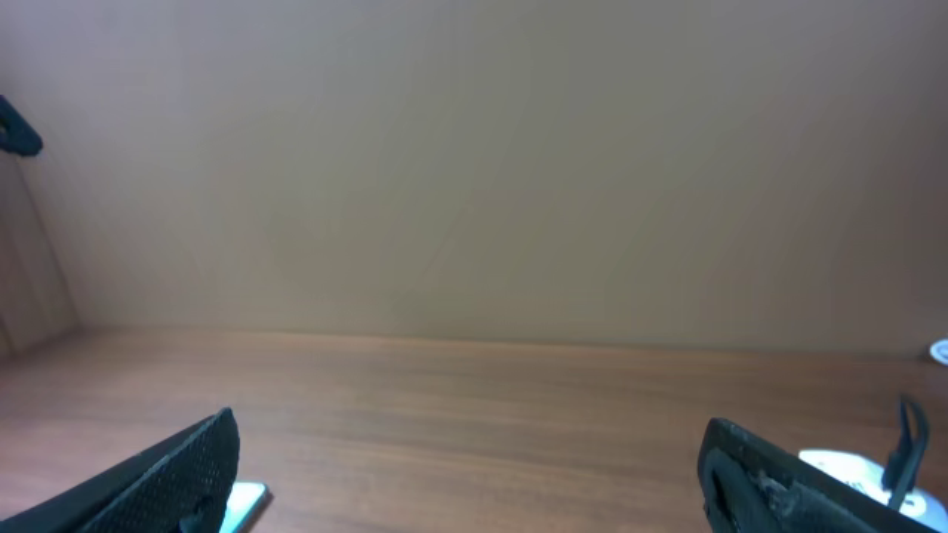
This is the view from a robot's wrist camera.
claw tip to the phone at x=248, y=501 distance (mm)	421
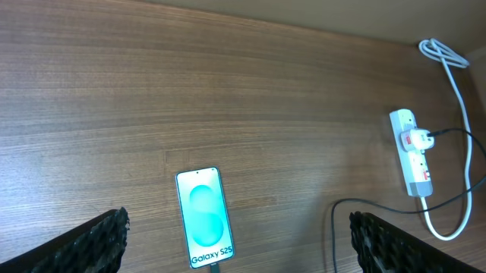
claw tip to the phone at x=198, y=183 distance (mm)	309
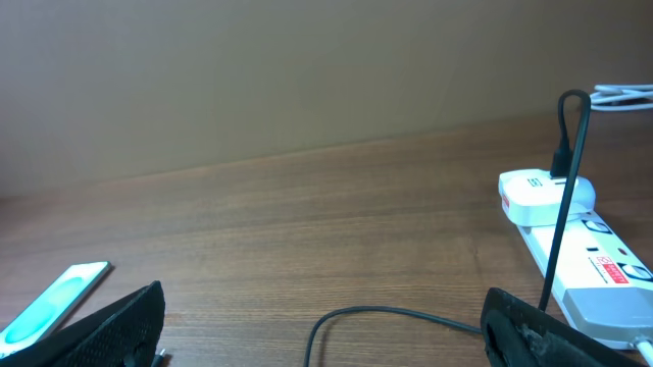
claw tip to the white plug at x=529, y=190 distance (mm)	275
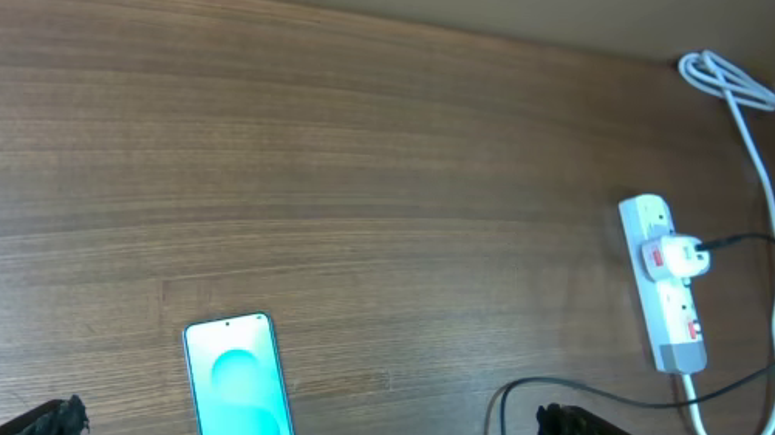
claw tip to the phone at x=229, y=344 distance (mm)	309
